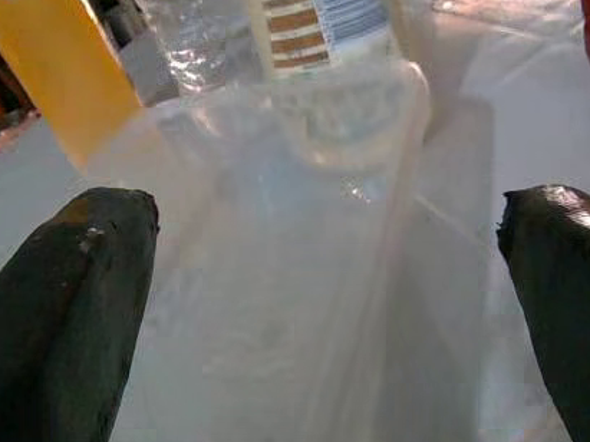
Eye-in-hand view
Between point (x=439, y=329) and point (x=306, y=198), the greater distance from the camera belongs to point (x=306, y=198).
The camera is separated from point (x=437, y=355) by 0.144 m.
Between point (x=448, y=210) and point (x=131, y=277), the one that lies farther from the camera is point (x=448, y=210).
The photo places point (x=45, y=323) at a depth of 0.061 m.
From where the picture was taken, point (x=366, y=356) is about 0.150 m away.
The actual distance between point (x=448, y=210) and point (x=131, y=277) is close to 0.119 m.
